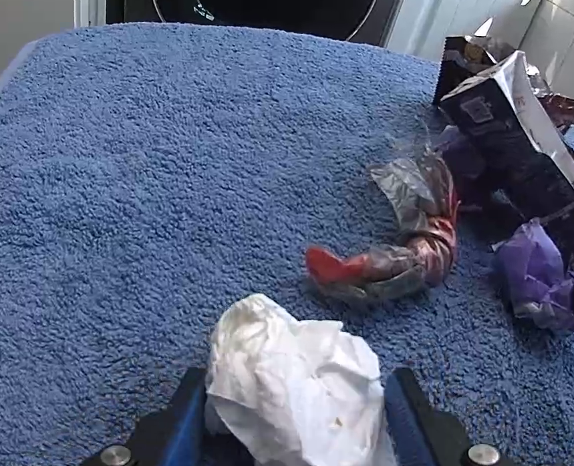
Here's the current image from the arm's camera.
camera depth of the surface at [75, 388] - 115 millimetres.
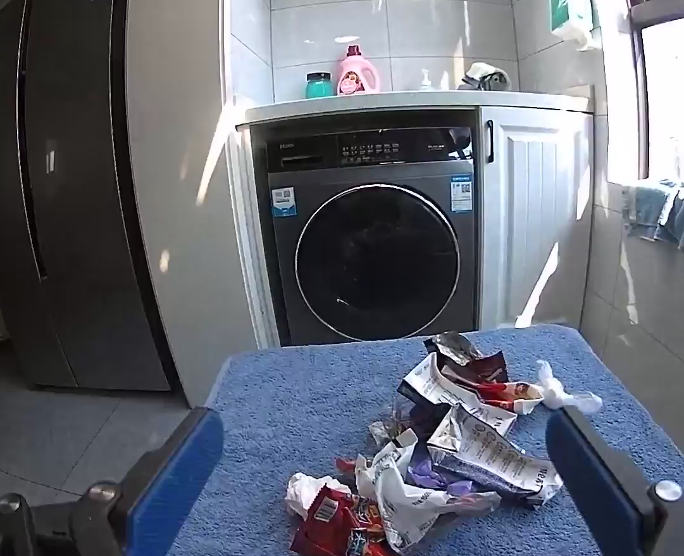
camera depth of the surface at [521, 422] - 408 millimetres.
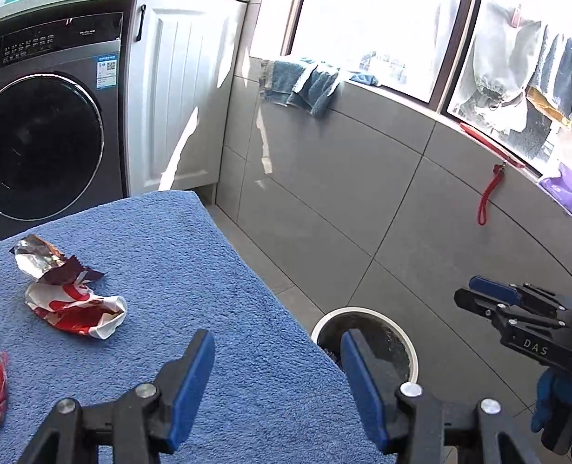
camera depth of the surface at [206, 169] - 1173 millimetres.
